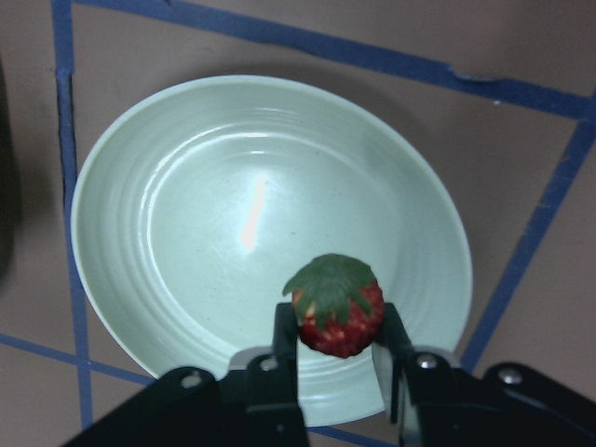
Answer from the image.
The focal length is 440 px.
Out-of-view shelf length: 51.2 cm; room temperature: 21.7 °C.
> If I'm looking through this camera, how far away is the mint-green plate at pixel (206, 233)? Answer in millimeters. Digits only.
228
> Can you tell how far the strawberry at pixel (334, 305) is from the camera? Answer in millimeters. Digits only.
127
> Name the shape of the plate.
Round
> Find the distance between the point at (563, 335) and the camera. Answer in millimeters. Digits only.
231
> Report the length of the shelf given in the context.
The shelf is 51.2 cm long.
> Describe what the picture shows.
A black gripper holds a red strawberry with green leaves over a pale green plate on a brownish surface marked with blue lines.
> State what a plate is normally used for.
A plate is normally used for serving or holding food.
